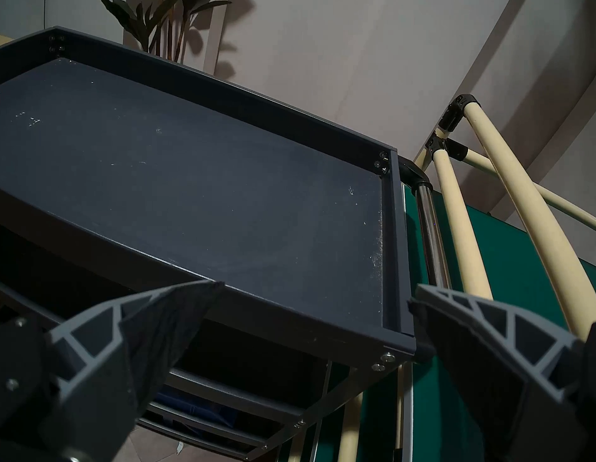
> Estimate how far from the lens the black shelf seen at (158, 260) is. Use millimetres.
roughly 239 mm
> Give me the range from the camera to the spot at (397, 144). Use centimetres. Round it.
roughly 181 cm
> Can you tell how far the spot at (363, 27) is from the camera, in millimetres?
roughly 1513 mm
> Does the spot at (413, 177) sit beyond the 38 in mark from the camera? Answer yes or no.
no
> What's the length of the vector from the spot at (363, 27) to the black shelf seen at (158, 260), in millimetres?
roughly 1771 mm
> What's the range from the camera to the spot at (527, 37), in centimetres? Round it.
roughly 143 cm
